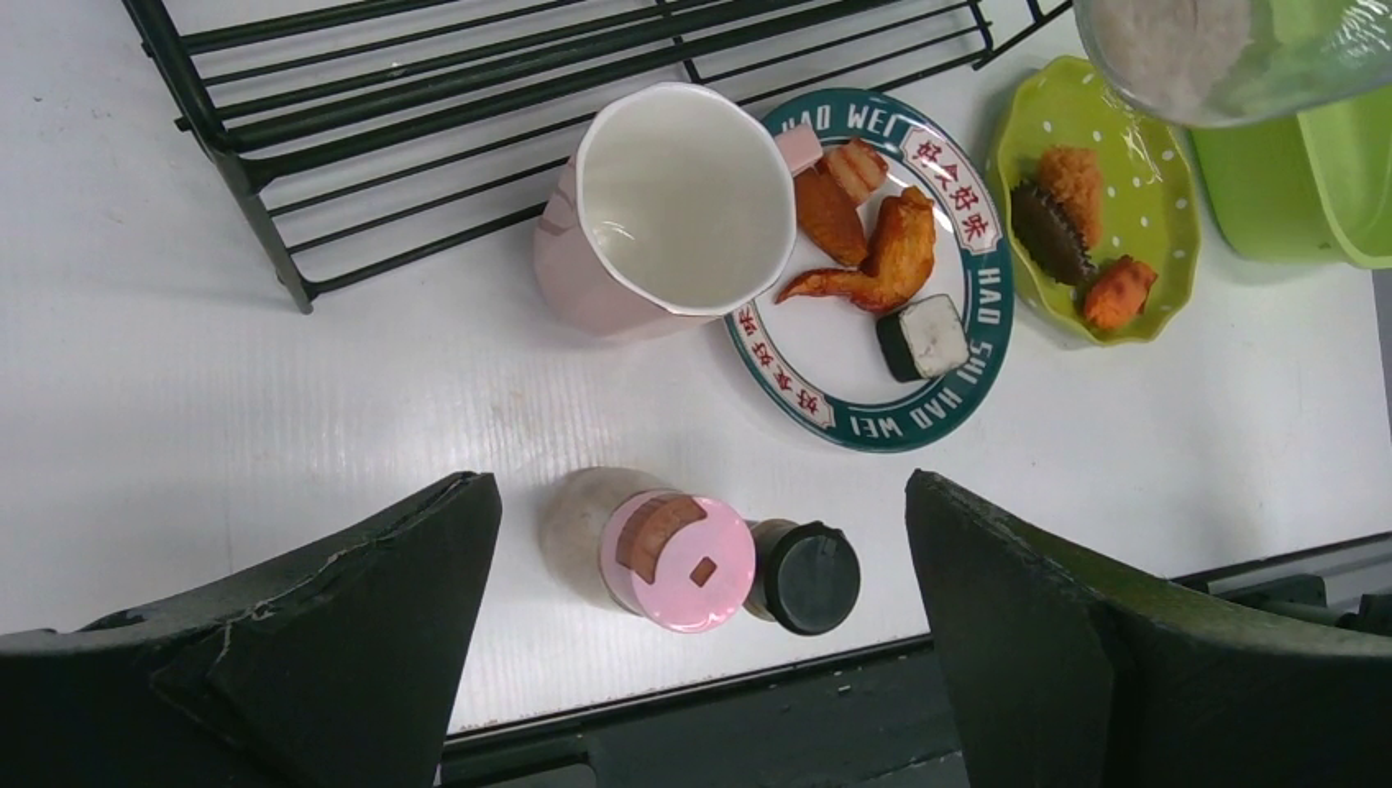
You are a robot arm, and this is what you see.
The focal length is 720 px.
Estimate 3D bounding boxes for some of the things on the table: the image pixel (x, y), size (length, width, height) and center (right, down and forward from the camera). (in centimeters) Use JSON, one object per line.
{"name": "pink lid jar", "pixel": [629, 540], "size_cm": [5.3, 5.1, 10.8], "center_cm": [-2.6, 5.7, 28.7]}

